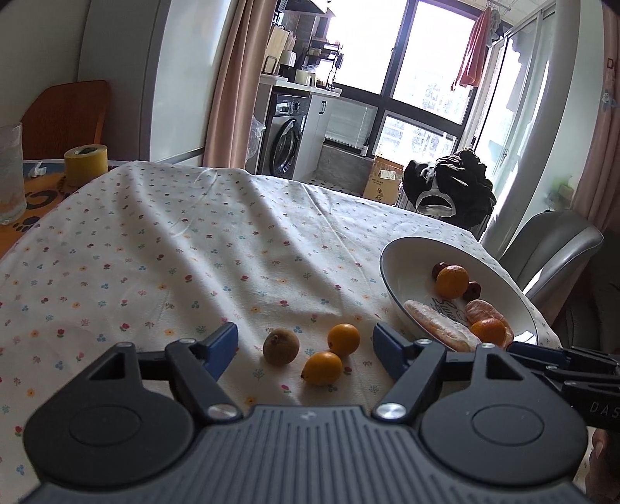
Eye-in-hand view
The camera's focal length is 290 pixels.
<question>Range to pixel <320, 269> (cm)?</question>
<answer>29.2 cm</answer>
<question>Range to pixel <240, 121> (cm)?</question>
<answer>114.6 cm</answer>
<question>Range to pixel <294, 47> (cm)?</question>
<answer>222.5 cm</answer>
